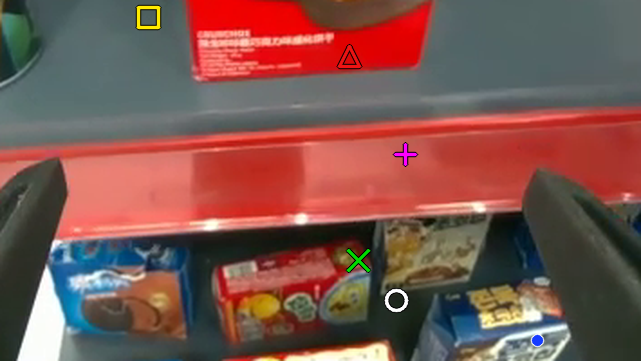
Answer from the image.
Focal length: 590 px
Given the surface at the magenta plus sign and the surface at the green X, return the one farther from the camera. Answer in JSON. {"answer": "surface at the green X"}
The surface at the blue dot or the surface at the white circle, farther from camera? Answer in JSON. {"answer": "surface at the white circle"}
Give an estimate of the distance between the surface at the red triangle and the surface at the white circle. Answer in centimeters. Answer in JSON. {"answer_cm": 40.5}
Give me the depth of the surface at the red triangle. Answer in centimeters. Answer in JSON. {"answer_cm": 24.8}
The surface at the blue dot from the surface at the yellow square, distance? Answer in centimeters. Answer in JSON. {"answer_cm": 36.3}
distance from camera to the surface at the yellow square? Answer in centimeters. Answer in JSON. {"answer_cm": 27.7}
